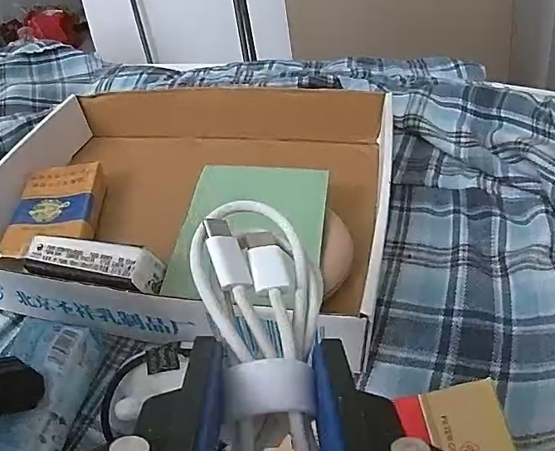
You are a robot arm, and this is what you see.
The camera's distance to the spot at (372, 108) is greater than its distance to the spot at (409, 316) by 9.0 cm.
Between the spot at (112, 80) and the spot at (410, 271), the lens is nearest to the spot at (410, 271).
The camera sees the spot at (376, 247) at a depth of 21.1 cm.
